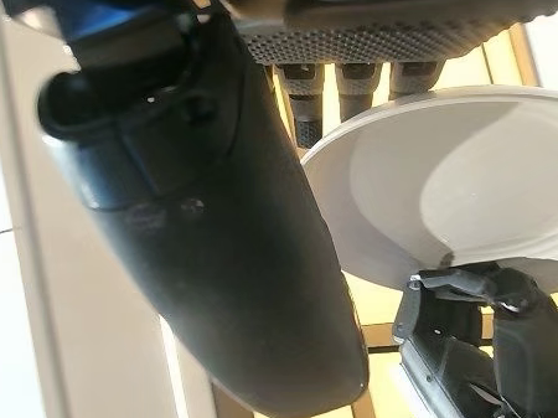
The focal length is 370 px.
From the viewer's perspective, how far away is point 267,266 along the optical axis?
62 mm

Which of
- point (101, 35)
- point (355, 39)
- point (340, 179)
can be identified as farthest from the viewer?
point (340, 179)

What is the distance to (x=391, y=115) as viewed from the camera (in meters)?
0.146

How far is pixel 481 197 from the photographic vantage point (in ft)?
0.660

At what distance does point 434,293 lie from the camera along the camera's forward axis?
234 millimetres

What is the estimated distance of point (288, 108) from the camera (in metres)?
0.138

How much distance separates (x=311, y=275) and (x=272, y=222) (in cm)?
1.5

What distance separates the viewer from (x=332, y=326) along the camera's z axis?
0.075 meters

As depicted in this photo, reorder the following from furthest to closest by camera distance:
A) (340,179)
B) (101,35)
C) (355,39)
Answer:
1. (340,179)
2. (355,39)
3. (101,35)

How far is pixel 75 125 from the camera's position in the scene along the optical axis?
5.2cm

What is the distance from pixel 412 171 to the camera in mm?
194

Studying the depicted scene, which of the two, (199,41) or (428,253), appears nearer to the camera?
(199,41)

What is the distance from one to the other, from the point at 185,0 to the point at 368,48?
0.137 ft

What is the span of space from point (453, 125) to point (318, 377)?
131 millimetres

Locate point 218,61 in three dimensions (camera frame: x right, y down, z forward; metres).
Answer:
(-0.008, -0.020, 0.052)

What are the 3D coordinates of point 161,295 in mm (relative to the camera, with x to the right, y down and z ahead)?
(-19, 14, 65)

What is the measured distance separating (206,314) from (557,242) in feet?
0.749

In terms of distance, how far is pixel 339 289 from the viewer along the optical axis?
0.246 ft

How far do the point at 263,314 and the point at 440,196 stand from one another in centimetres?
17.3

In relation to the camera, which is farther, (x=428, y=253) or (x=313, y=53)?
(x=428, y=253)

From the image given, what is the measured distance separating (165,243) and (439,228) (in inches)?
7.92

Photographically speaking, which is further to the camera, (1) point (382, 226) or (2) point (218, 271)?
(1) point (382, 226)

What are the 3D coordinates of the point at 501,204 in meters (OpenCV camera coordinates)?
(0.128, -0.003, 0.203)
